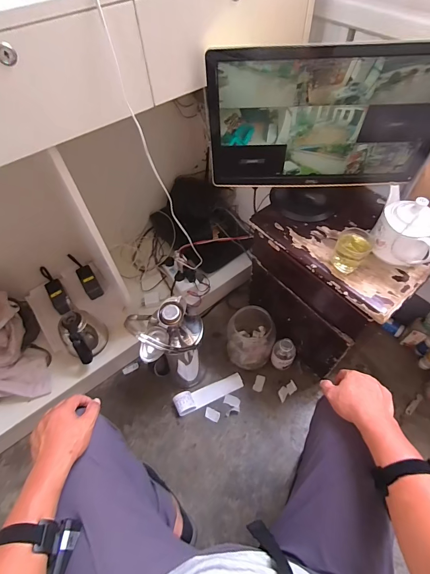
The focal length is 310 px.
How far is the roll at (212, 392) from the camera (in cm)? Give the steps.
Edges: (174, 407), (241, 378)
True size ≈ 24.0 cm
Size in the image = √((241 - 174)² + (407 - 378)²) = 73 px
Depth = focal length × true size / size in the image = 310 × 24.0 / 73 = 101.9 cm
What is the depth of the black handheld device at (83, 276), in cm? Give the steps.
Edges: (70, 254), (93, 300)
True size ≈ 19.3 cm
Size in the image = √((93 - 70)² + (300 - 254)²) = 51 px
Depth = focal length × true size / size in the image = 310 × 19.3 / 51 = 117.3 cm
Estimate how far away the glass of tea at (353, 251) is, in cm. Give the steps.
Edges: (359, 228), (344, 274)
True size ≈ 10.6 cm
Size in the image = √((359 - 344)² + (274 - 228)²) = 48 px
Depth = focal length × true size / size in the image = 310 × 10.6 / 48 = 68.5 cm
